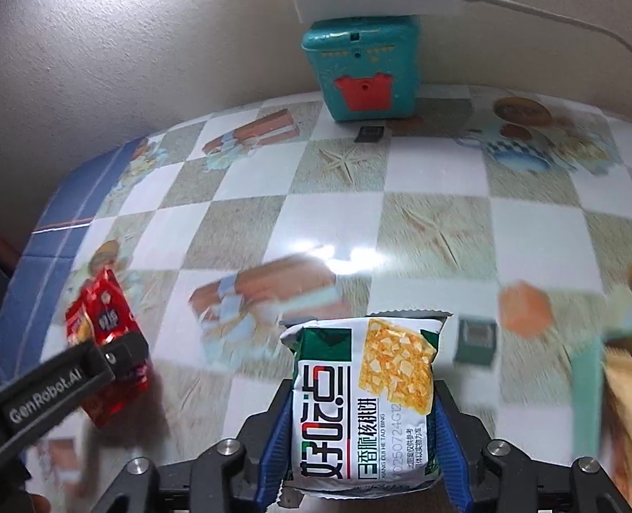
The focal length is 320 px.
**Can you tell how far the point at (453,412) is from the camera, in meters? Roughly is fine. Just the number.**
0.08

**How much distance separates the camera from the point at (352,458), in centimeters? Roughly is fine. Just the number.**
8

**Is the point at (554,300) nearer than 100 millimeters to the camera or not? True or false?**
False

